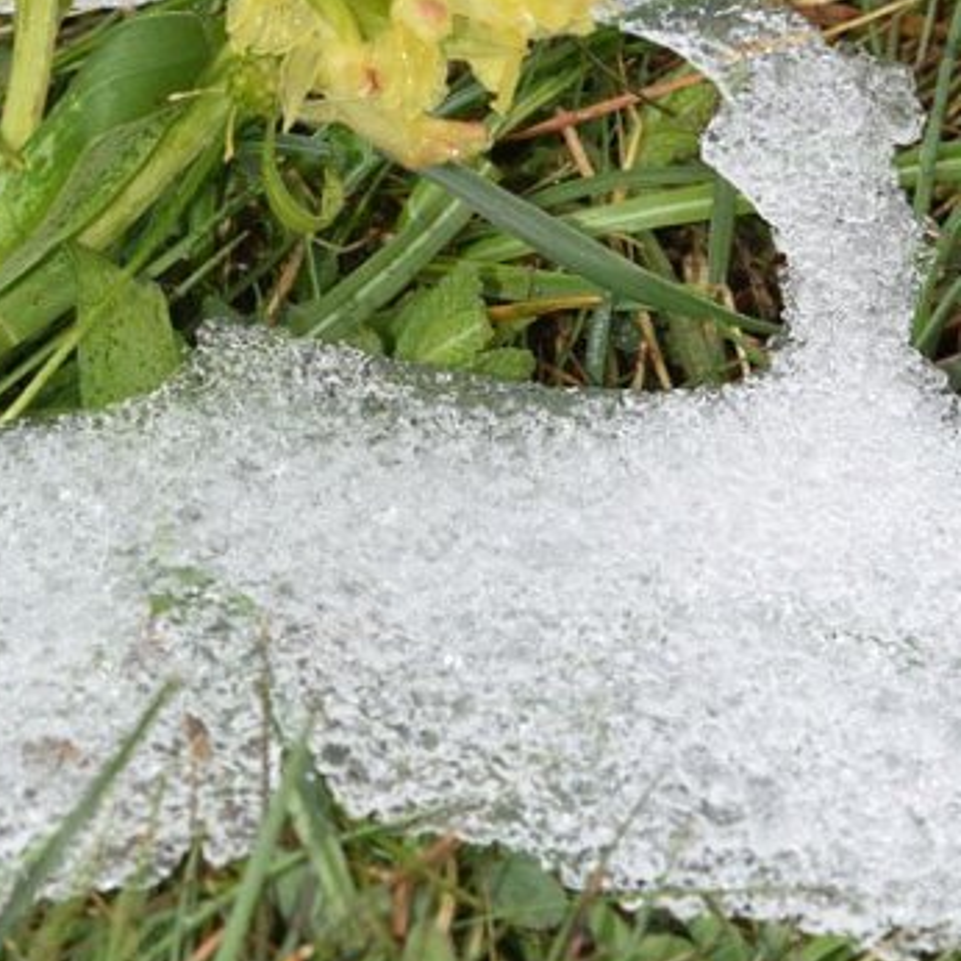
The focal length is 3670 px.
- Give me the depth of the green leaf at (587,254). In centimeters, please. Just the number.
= 45.9
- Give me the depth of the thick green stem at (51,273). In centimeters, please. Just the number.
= 45.4
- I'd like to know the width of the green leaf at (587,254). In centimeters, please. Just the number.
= 0.5
